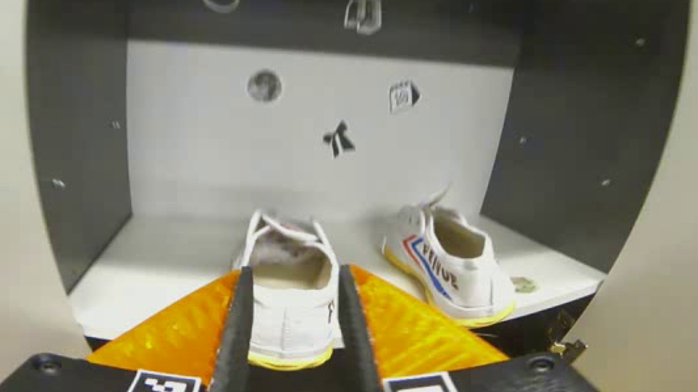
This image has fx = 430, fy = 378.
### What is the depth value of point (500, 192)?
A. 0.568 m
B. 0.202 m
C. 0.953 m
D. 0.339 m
A

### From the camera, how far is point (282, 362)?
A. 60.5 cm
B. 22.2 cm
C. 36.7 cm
B

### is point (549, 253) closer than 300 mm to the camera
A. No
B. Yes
A

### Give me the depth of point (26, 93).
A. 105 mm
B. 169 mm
B

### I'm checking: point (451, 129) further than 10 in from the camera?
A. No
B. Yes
B

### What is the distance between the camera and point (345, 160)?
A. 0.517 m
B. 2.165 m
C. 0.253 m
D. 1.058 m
A

